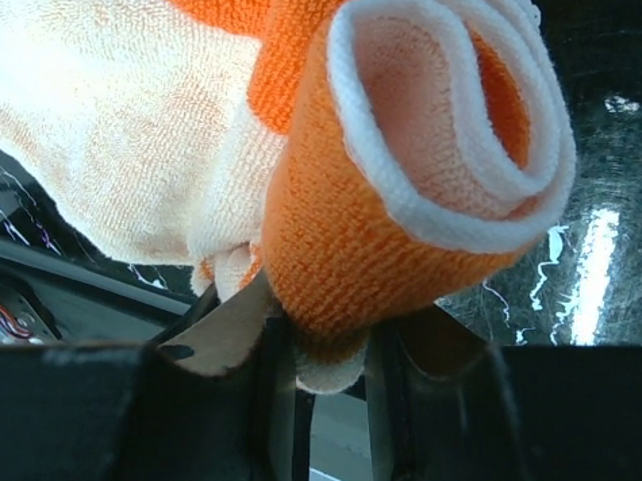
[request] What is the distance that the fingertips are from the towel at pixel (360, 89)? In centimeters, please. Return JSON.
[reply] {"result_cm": 7.6}
